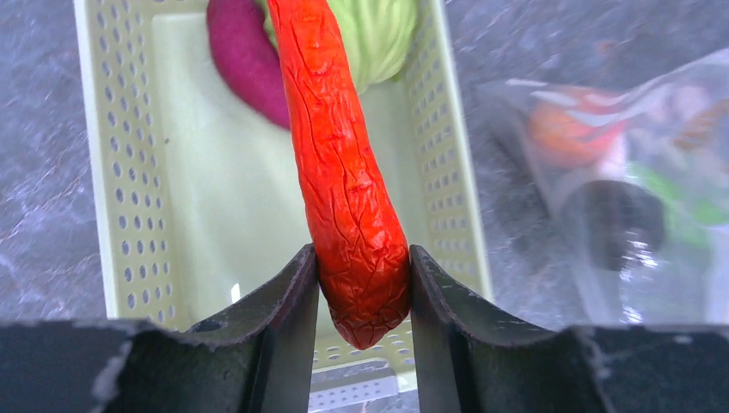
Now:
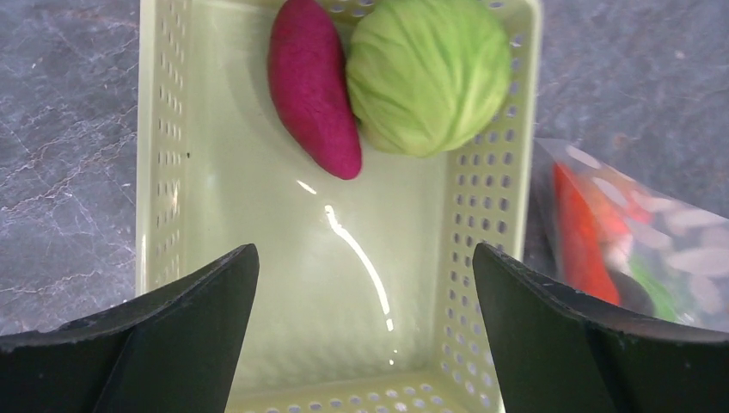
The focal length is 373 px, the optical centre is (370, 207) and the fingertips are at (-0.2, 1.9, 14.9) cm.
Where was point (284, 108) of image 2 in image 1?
[226, 75]
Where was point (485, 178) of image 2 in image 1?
[430, 109]
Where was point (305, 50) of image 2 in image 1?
[229, 22]
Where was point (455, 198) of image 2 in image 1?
[416, 129]
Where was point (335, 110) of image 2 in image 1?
[267, 66]
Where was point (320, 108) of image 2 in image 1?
[252, 67]
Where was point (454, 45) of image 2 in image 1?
out of view
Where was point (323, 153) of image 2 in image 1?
[267, 108]
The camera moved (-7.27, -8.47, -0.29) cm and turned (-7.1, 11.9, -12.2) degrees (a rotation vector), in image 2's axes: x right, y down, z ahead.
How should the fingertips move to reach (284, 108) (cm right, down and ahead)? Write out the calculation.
Match in image 1: (226, 75)
Lens distortion: small
Without the rotation = (226, 75) rotated by (7.1, -11.9, 12.2) degrees = (159, -39)
Shift in y = -39 - 108 = -147 px
Pixels from centre = -39 - 207 = -246 px
Depth = (focal length · move down - pixels from centre · move ahead) / shift = (373 · (-8.47) - (-246) · (-0.29)) / (-147) = (-3159.31 - 71.34) / (-147) = -3230.65 / (-147) = 22.0 cm
Right of the camera = (x - centre x) · depth / focal length = (284 - 370) · 22.0 / 373 = -5.1 cm
Down from the camera = (y - centre y) · depth / focal length = (108 - 207) · 22.0 / 373 = -5.8 cm
From the fingertips = (right, down, depth) - fingertips = (-5.1, -5.8, 22.0) - (-0.2, 1.9, 14.9) = (-4.9, -7.7, 7.1) cm
Between the fingers? no
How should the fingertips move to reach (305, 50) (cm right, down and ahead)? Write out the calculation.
Match in image 1: (229, 22)
Lens distortion: small
Without the rotation = (229, 22) rotated by (7.1, -11.9, 12.2) degrees = (173, -104)
Shift in y = -104 - 50 = -154 px
Pixels from centre = -104 - 207 = -311 px
Depth = (focal length · move down - pixels from centre · move ahead) / shift = (373 · (-8.47) - (-311) · (-0.29)) / (-154) = (-3159.31 - 90.19) / (-154) = -3249.5 / (-154) = 21.1 cm
Right of the camera = (x - centre x) · depth / focal length = (305 - 370) · 21.1 / 373 = -3.7 cm
Down from the camera = (y - centre y) · depth / focal length = (50 - 207) · 21.1 / 373 = -8.9 cm
From the fingertips = (right, down, depth) - fingertips = (-3.7, -8.9, 21.1) - (-0.2, 1.9, 14.9) = (-3.5, -10.8, 6.2) cm
Between the fingers? no
